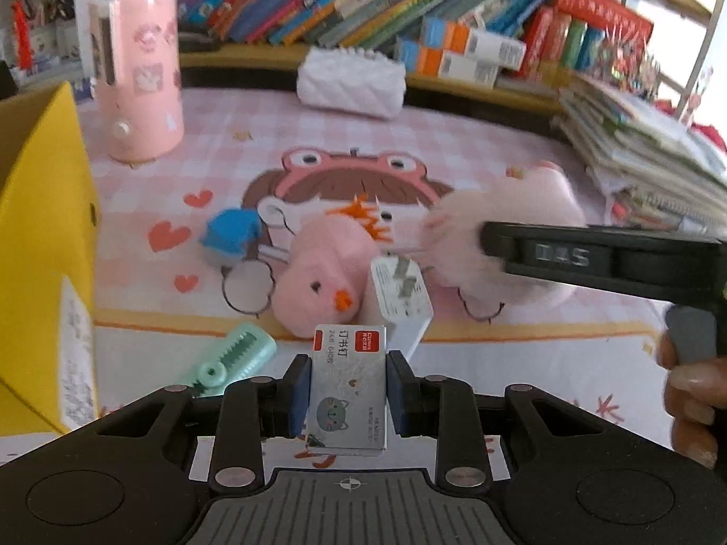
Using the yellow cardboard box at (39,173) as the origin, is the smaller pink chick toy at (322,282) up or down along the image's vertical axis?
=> Down.
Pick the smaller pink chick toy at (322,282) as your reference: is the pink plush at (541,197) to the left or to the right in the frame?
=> Right.
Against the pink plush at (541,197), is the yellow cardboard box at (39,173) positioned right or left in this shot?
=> Left.
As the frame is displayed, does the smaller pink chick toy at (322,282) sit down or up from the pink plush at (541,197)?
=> Down.
